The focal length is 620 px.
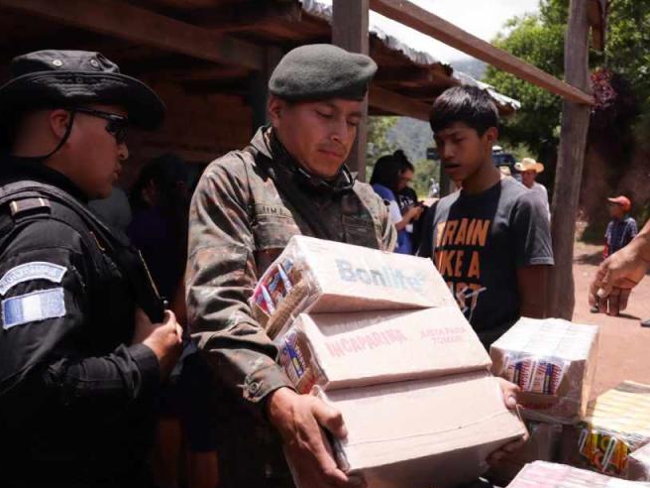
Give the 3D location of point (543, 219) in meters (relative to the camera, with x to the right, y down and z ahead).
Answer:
(0.92, -0.10, 2.70)

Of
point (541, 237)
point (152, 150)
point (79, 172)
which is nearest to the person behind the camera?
point (79, 172)

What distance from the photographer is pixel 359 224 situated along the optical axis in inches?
81.4

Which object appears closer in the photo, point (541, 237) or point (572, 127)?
point (541, 237)

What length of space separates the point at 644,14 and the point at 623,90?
4299 millimetres

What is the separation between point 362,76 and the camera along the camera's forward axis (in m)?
1.89

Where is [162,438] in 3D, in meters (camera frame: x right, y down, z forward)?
(-0.94, 1.13, 3.53)

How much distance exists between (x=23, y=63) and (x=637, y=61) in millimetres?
23840

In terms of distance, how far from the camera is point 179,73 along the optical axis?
608 cm

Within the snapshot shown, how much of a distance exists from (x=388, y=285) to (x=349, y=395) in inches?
13.4

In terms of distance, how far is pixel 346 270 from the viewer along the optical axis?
4.92ft

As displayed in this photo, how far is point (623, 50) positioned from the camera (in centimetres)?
2287

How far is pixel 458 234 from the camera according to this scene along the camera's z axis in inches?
114

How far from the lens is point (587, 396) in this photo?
1.97m

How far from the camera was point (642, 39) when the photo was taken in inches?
901

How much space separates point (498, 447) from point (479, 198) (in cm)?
152

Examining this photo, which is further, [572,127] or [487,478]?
[572,127]

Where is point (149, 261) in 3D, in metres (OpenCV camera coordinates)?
(-0.94, 0.09, 3.29)

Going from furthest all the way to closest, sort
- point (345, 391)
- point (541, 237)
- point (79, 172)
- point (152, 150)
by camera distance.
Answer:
point (152, 150) → point (541, 237) → point (79, 172) → point (345, 391)

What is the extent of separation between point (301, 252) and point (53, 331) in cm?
59

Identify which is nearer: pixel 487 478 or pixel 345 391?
pixel 345 391

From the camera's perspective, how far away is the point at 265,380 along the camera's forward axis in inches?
55.4

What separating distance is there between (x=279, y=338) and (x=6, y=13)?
3.80 metres
